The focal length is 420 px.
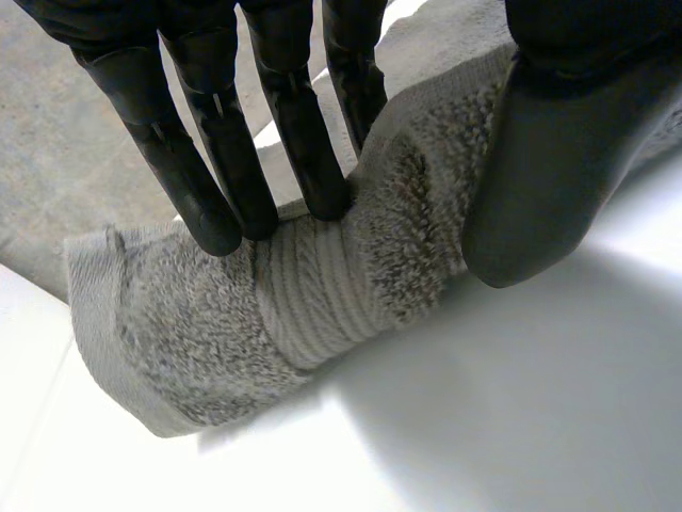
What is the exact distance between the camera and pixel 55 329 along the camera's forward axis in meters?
0.56

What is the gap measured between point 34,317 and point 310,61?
523 mm

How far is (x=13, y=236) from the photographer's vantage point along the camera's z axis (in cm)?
57.5

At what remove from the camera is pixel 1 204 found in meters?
0.56

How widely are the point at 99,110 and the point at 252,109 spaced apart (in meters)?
0.21

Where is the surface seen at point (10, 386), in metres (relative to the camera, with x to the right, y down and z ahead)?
(-0.352, 0.135, 0.440)

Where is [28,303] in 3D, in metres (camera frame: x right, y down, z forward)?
(-0.416, 0.058, 0.549)

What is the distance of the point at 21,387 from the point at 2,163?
0.30m

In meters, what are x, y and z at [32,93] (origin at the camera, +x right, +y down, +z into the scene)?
(-0.397, -0.213, 0.531)

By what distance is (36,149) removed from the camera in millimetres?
552

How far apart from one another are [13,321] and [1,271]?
0.317 feet

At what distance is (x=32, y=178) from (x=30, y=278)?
14.6 centimetres

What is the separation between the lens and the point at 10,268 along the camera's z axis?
1.917ft

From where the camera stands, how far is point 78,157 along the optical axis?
572 mm

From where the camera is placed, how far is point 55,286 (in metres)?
0.61

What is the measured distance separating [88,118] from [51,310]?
26.8 centimetres

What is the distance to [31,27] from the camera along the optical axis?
51.0 centimetres

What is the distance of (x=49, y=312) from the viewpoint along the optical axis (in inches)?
22.43
